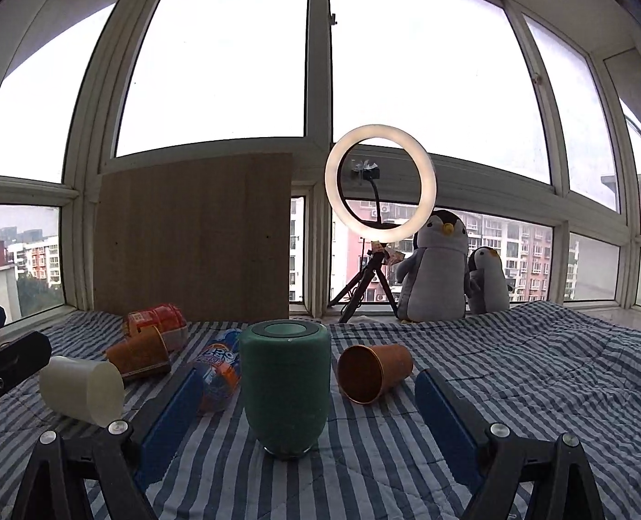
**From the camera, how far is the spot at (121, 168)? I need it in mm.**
645

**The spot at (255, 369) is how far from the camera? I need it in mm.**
198

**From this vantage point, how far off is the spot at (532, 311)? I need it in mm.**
579

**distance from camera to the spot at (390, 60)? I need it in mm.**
864

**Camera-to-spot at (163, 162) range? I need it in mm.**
666

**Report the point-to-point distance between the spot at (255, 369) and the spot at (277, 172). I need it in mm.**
527

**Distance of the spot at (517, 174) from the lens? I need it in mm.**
767

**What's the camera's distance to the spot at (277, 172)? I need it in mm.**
637

